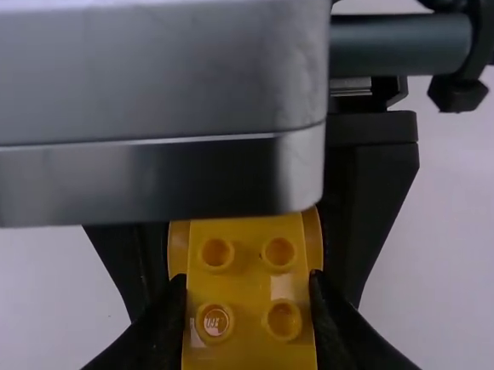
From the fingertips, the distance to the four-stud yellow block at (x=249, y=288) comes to 0.011m.
